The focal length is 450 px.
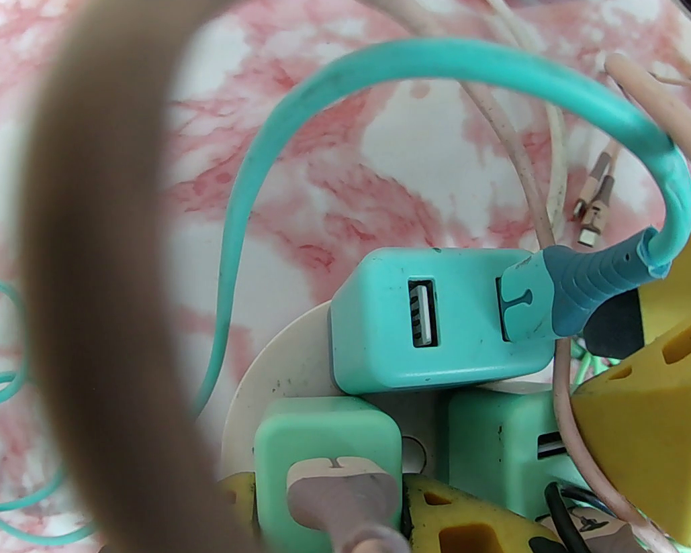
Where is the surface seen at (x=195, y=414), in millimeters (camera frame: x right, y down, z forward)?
(-48, 45, 138)

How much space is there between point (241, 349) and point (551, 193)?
0.463ft

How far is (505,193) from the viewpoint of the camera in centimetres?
17.5

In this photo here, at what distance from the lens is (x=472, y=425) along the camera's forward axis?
10.1 cm

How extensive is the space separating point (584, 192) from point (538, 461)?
137mm

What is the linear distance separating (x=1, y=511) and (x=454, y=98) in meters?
0.252

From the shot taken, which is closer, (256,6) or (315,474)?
(315,474)

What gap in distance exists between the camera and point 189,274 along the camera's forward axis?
14.6cm

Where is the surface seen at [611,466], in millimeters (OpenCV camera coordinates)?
(49, 35, 67)

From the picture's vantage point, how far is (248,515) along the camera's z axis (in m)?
0.072

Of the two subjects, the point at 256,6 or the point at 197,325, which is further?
the point at 256,6

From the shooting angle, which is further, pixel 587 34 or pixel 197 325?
pixel 587 34

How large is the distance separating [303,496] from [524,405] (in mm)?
48

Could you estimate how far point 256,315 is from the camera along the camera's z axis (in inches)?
5.82

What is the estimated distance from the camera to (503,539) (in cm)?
6.3

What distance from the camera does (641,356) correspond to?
67mm

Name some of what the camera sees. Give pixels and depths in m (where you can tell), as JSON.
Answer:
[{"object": "blurred brown cable", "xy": [93, 262]}, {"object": "round white socket", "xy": [289, 356]}, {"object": "mint plug", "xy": [328, 443], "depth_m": 0.072}]

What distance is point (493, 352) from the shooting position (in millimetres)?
80
